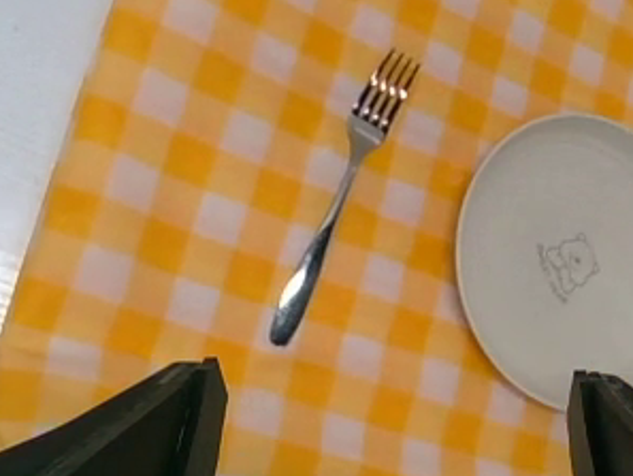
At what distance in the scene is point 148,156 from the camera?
47.2cm

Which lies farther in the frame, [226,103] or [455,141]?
[455,141]

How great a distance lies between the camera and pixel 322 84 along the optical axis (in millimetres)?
512

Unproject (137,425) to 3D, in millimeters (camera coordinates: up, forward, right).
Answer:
(-26, 119, -25)

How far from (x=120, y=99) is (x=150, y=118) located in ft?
0.059

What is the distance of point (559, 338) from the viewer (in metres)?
0.539

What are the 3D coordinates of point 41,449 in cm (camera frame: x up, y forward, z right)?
(-2.6, 10.6, -3.3)

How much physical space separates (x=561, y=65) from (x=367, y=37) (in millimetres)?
144

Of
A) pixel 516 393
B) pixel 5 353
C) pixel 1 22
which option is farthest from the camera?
pixel 516 393

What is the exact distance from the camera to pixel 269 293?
0.487 m

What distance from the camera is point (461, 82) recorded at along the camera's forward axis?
54.5 centimetres

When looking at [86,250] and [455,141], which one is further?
[455,141]

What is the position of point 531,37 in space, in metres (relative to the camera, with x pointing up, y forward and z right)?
(0.137, 0.567, 0.147)

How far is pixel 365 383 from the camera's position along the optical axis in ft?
1.615

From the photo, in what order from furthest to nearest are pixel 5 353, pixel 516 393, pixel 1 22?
pixel 516 393 > pixel 1 22 > pixel 5 353

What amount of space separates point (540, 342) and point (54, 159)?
1.021 feet

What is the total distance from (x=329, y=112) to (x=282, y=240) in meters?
0.084

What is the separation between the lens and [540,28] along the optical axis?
57.0 cm

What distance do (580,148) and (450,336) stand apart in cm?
16.3

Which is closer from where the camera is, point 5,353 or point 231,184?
point 5,353

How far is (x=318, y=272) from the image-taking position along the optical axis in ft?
1.629

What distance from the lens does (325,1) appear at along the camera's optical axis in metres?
0.519

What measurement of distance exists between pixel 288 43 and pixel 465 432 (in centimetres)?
25.7
